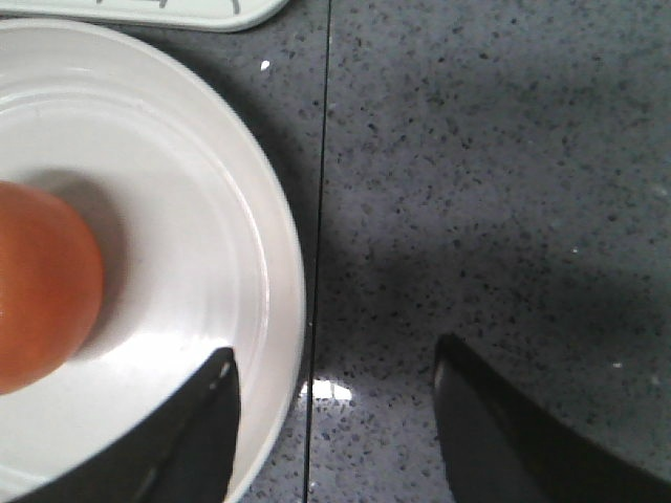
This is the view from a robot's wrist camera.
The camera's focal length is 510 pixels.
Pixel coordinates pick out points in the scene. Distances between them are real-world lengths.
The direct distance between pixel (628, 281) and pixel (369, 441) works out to 0.111 m.
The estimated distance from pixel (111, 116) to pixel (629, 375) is 0.215 m.
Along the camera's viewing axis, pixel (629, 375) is 0.187 m out.
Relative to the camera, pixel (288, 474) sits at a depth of 0.196 m.
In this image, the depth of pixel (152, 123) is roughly 0.197 m.
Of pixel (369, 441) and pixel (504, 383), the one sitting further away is pixel (369, 441).
